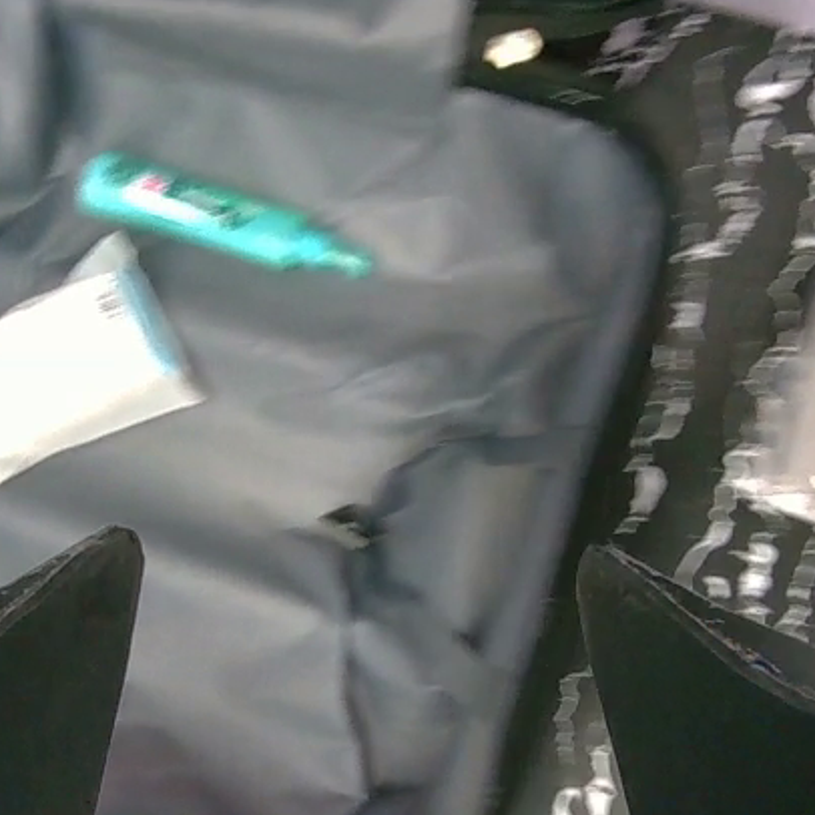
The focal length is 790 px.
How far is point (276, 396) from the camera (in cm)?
44.3
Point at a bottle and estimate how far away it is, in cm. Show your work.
Position in the image: (125, 189)
Endpoints: (81, 177), (372, 261)
Size in pixels = √((372 - 81)² + (261 - 177)²) = 303 px
True size ≈ 17.9 cm
Distance = focal length · true size / size in pixels = 790 · 17.9 / 303 = 46.7 cm
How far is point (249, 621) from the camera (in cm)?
42.5
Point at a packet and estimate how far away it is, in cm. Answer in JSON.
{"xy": [15, 390], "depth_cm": 42.8}
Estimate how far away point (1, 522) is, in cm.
45.0
